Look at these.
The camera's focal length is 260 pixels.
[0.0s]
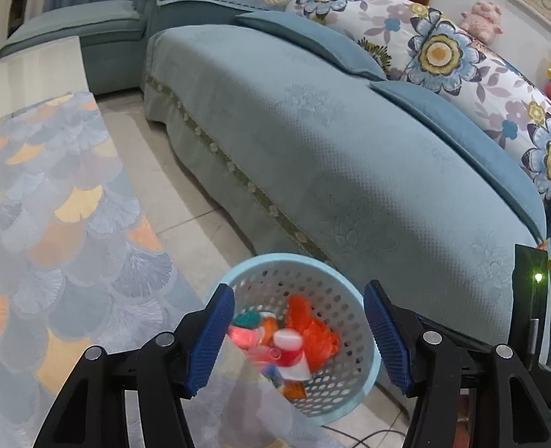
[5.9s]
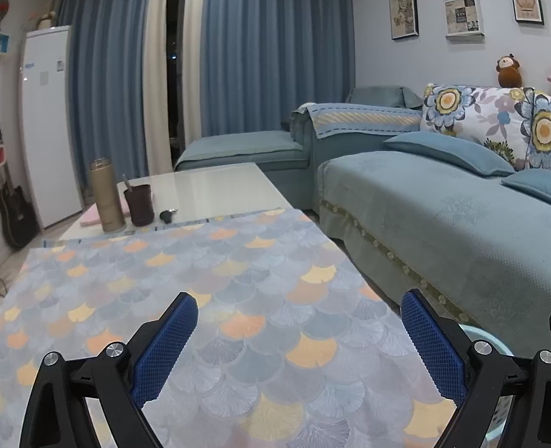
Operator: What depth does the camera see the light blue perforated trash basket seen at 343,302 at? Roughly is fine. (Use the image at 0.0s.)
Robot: It's 431 millimeters away.
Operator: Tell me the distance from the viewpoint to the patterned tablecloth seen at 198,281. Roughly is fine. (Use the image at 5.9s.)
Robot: It's roughly 394 millimeters from the lens.
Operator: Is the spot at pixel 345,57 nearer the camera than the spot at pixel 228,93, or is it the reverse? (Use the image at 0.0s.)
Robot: That would be the spot at pixel 228,93.
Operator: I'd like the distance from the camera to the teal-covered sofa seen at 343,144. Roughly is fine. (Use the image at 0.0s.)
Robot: About 412 millimeters from the camera.
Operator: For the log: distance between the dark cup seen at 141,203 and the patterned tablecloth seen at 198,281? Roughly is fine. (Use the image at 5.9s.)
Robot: Somewhere around 328 millimeters.
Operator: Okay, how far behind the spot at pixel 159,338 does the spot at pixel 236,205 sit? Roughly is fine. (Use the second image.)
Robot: The spot at pixel 236,205 is farther by 620 millimeters.
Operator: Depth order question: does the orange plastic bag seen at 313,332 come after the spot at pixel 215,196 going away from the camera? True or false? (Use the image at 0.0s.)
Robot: False
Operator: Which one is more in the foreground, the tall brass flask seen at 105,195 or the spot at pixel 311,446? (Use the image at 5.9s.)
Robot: the spot at pixel 311,446
